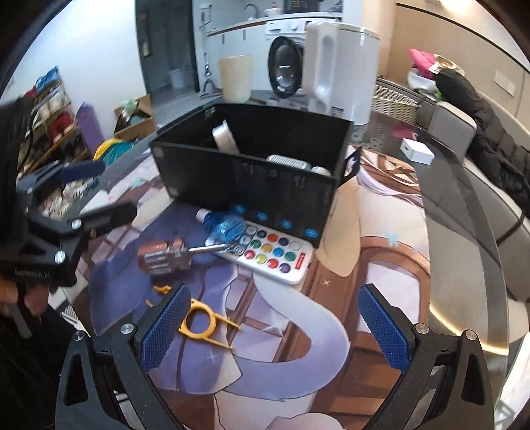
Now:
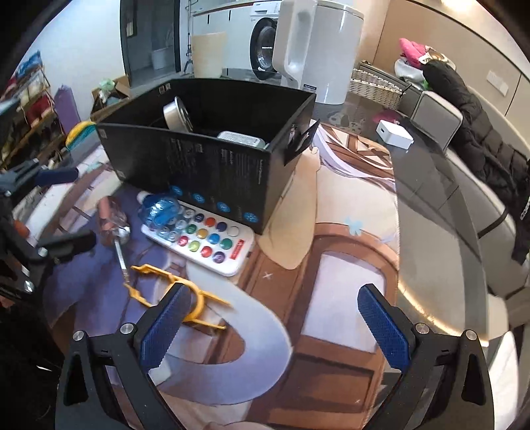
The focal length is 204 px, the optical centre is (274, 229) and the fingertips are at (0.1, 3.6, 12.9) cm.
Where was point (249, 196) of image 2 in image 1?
[312, 215]
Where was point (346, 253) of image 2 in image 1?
[387, 262]
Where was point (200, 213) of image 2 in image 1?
[262, 230]
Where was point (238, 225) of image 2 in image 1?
[299, 239]
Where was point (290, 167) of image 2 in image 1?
[339, 188]
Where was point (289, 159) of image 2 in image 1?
[342, 182]
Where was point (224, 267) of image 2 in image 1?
[290, 276]
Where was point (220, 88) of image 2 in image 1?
[264, 114]
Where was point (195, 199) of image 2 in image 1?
[258, 217]
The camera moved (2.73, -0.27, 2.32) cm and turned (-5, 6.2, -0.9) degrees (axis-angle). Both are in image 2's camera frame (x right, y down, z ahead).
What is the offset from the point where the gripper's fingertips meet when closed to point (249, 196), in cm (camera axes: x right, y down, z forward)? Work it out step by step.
In image 1: (312, 215)
Lens distortion: small
With the camera's turn undone = (312, 215) rotated by (5, -6.2, 0.9) degrees = (290, 198)
Shift in x = 290 − 249 = 41 px
Pixels from centre = 290 − 274 = 16 px
Depth = (focal length × move right − pixels from centre × move ahead) / shift = (204 × 2.73 − 16 × 2.32) / 41 = (556.92 − 37.12) / 41 = 519.8 / 41 = 12.7 cm
Right of the camera = (x − centre x) × depth / focal length = (249 − 274) × 12.7 / 204 = -1.6 cm
Down from the camera = (y − centre y) × depth / focal length = (196 − 229) × 12.7 / 204 = -2.1 cm
Offset = (right, down, depth) − fingertips = (-1.6, -2.1, 12.7) − (0.1, 3.6, 12.9) = (-1.7, -5.7, -0.2) cm
Would the fingertips close on that exact spot? no
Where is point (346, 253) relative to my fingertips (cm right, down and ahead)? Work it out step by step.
In image 1: (387, 262)
Lens distortion: too large to triangulate
Depth by eye ≈ 14.9 cm
Right of the camera ≈ 5.5 cm
Down from the camera ≈ 1.9 cm
Offset = (right, down, depth) − fingertips = (5.5, 1.9, 14.9) − (0.1, 3.6, 12.9) = (5.4, -1.7, 2.0) cm
Would the fingertips close on that exact spot? no
